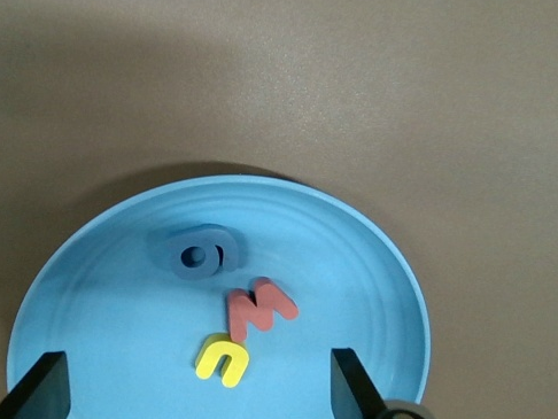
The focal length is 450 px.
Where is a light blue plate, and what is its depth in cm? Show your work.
Position in the image: (108, 303)
Edges: (16, 321), (427, 321)
Apparent span = 427 − 16 = 411 px
True span ≈ 18.6 cm
Depth = focal length × true span ÷ apparent span = 450 × 18.6 ÷ 411 = 20.4 cm
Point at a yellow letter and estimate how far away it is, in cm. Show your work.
Position in the image: (218, 346)
Edges: (201, 350), (245, 370)
Apparent span = √((245 − 201)² + (370 − 350)²) = 48 px
True span ≈ 2.5 cm
Depth = focal length × true span ÷ apparent span = 450 × 2.5 ÷ 48 = 23.4 cm
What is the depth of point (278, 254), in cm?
21.5
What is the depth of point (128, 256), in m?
0.204
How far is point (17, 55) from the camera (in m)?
0.184
